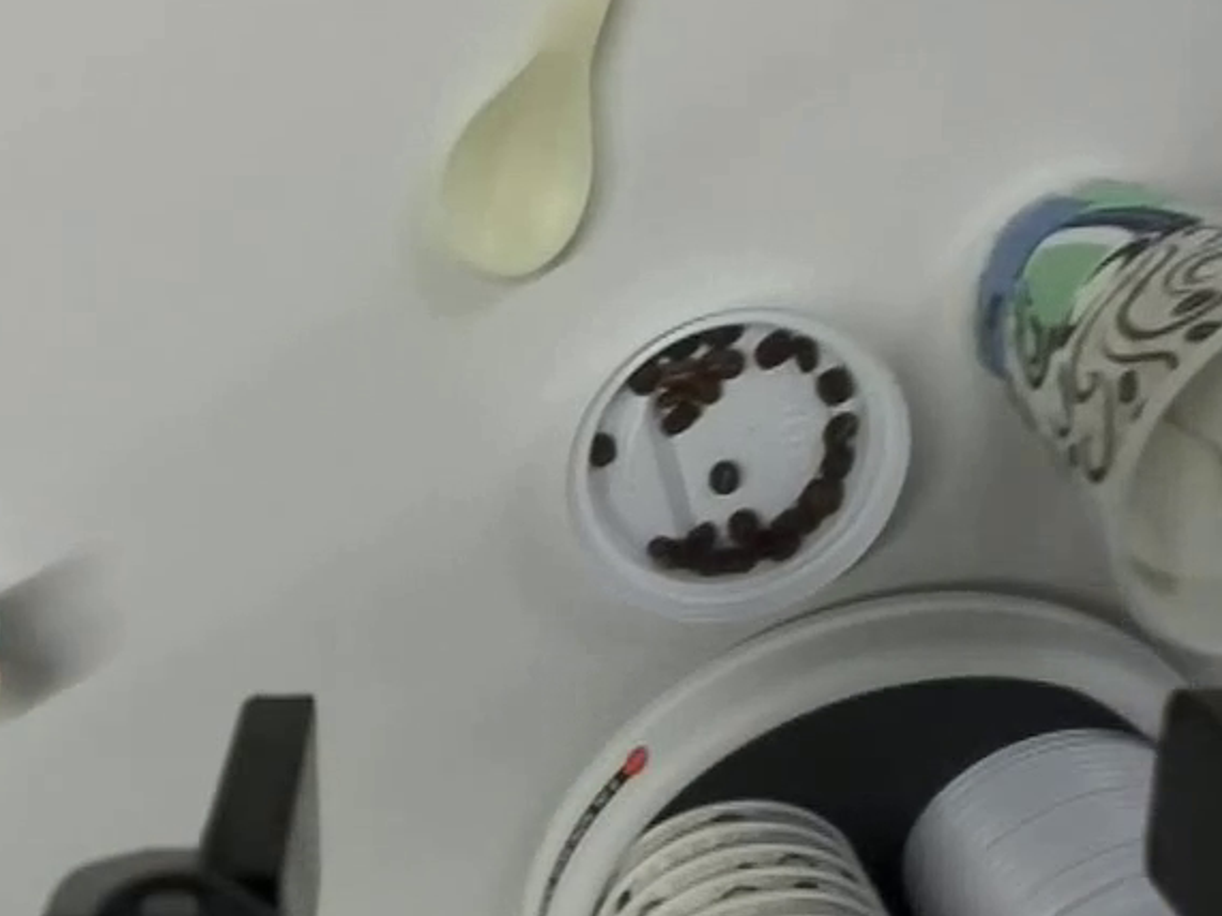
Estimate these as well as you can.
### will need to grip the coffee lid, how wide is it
Roughly 8.8 cm.

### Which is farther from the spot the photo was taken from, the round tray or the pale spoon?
The round tray.

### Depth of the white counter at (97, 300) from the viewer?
Roughly 38.0 cm.

